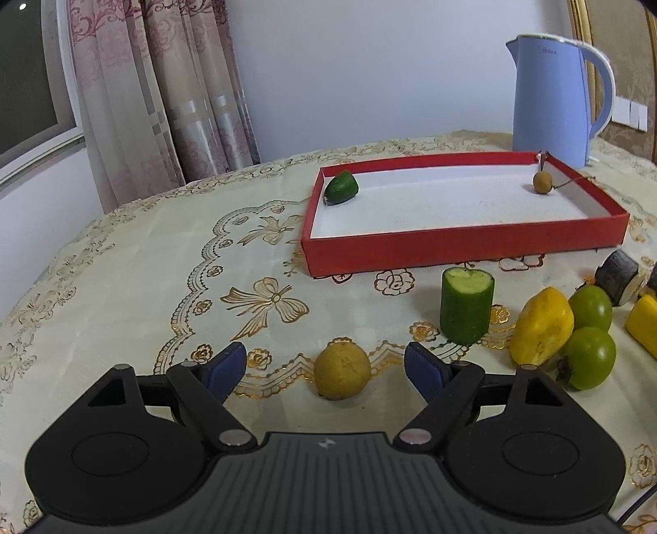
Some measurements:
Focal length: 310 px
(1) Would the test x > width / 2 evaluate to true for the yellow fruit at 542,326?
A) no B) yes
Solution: B
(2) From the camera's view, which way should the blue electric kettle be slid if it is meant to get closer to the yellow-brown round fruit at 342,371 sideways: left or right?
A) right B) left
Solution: B
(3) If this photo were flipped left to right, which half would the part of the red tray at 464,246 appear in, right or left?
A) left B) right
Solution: A
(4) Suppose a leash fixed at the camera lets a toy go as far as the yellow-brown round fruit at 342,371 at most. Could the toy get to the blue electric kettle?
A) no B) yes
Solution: A
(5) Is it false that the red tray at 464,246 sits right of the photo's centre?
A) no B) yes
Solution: A
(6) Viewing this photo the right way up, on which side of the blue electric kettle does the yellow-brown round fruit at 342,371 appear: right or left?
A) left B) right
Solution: A
